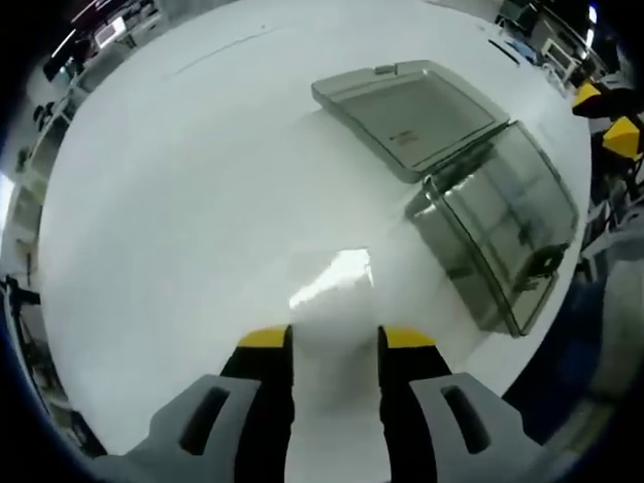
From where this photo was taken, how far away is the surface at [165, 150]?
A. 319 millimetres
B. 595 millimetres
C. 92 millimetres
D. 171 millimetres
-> D
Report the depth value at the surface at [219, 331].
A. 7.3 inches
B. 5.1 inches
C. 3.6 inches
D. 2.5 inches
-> B
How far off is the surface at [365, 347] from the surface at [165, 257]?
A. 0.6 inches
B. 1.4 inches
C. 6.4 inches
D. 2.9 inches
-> C
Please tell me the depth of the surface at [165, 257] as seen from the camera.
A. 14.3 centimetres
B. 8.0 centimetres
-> A
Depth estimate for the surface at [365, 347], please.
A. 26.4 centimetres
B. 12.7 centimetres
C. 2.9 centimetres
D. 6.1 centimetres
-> B
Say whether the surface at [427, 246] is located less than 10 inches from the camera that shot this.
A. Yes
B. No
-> A
